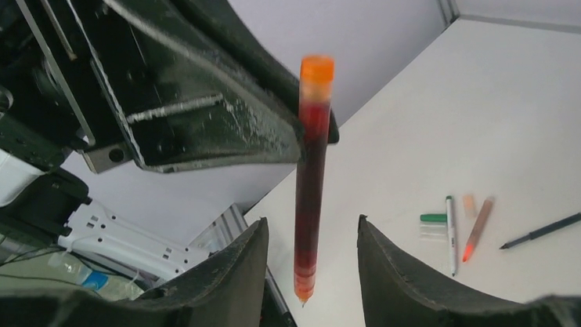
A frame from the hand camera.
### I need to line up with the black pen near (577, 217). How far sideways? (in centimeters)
33.0 centimeters right

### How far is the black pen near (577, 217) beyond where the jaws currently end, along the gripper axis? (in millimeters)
153 millimeters

